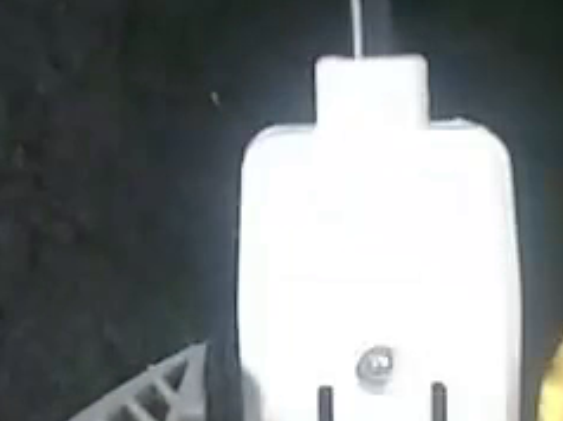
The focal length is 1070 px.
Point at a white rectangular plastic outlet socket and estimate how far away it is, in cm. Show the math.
Location: (379, 221)
Edges: (240, 320), (519, 320)
Size in the image = 519 - 240 = 279 px
Actual size ~ 3.0 cm
Depth = focal length * actual size / size in the image = 1070 * 3.0 / 279 = 11.5 cm
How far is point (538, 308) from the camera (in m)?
0.141
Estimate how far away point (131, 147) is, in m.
0.136
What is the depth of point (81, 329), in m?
0.140
